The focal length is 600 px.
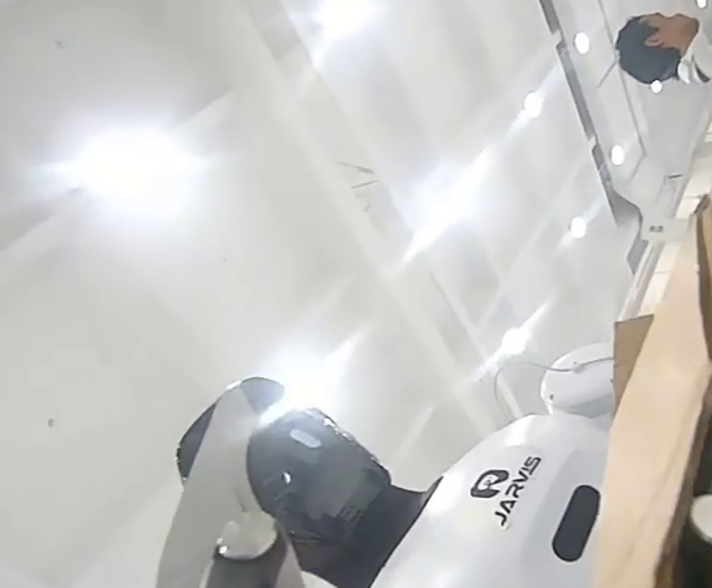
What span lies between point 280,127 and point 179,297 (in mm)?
1412

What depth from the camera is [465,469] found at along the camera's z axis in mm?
512

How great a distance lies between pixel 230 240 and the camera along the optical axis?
4.302m

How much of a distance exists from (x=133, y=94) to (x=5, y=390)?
6.434 feet

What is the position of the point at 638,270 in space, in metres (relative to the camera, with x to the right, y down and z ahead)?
(3.091, -0.271, 6.247)

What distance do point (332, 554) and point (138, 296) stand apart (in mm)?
3673

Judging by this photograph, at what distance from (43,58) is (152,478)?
2.590m

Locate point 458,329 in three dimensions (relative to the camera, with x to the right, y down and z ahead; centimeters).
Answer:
(91.9, 30.3, 508.3)

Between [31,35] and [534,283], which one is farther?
[534,283]

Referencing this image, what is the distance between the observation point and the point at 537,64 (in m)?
5.759

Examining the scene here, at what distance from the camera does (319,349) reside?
14.782ft

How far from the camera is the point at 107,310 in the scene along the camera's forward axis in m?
3.908

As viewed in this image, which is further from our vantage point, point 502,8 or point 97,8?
point 502,8

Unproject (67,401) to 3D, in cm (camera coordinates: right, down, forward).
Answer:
(-167.9, 64.5, 374.0)

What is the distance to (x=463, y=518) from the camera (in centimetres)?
45.7

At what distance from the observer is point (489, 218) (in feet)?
17.671

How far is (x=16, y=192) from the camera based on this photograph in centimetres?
379.0

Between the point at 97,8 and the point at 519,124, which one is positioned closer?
the point at 97,8

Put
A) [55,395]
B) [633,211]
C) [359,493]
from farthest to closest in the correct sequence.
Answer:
[633,211] > [55,395] > [359,493]

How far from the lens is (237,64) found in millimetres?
4491

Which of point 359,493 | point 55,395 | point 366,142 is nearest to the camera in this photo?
point 359,493

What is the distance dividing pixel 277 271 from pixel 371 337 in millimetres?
878

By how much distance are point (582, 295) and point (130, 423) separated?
4.250 meters
